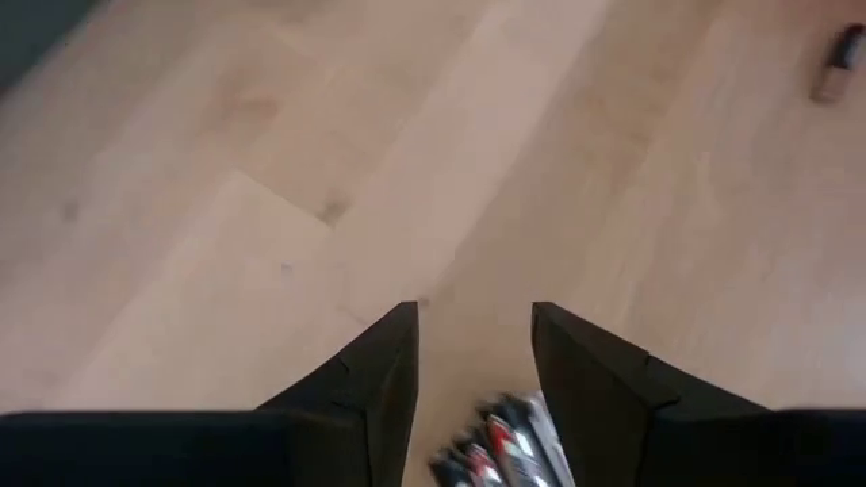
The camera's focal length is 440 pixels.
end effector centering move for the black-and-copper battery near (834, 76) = right 184 millimeters; up 62 millimeters
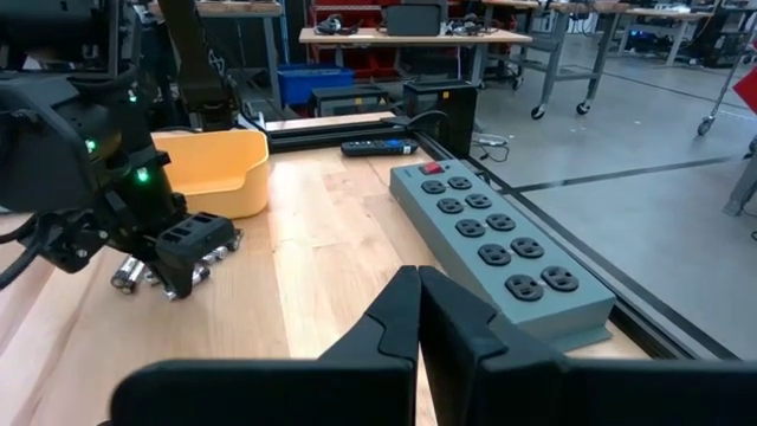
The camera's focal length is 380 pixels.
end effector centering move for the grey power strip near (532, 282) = right 127 millimeters; down 123 millimeters
